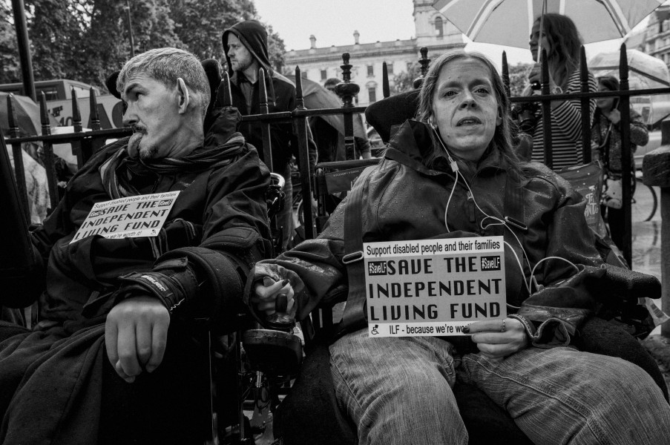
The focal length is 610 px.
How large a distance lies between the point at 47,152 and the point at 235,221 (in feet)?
6.60

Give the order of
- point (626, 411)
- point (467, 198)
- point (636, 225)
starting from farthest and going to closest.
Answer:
1. point (636, 225)
2. point (467, 198)
3. point (626, 411)

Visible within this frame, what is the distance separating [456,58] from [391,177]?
58 cm

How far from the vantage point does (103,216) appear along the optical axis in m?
2.42

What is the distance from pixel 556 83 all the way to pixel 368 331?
287 centimetres

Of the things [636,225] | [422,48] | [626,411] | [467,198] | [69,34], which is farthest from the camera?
[69,34]

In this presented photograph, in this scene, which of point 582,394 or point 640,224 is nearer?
point 582,394

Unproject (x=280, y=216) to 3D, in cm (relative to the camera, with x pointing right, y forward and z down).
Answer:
(-42, 478, -5)

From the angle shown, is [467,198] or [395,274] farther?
[467,198]

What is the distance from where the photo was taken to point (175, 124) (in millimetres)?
2539

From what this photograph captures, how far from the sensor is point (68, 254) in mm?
2326

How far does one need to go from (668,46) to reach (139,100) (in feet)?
190

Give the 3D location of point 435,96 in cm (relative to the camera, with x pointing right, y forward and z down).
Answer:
(42, 257, -53)

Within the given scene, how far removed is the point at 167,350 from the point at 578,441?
4.07 ft

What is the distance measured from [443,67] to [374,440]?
1.57 m

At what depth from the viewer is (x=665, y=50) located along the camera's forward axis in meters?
50.2

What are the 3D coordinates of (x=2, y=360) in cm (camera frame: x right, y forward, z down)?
(-106, 196, 44)

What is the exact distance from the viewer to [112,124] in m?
12.0

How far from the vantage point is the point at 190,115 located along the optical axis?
2.60 metres

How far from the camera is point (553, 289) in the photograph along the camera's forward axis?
213 centimetres

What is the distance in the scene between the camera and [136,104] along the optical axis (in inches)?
99.6

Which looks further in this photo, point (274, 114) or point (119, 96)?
point (274, 114)

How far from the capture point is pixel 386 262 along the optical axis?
6.35ft
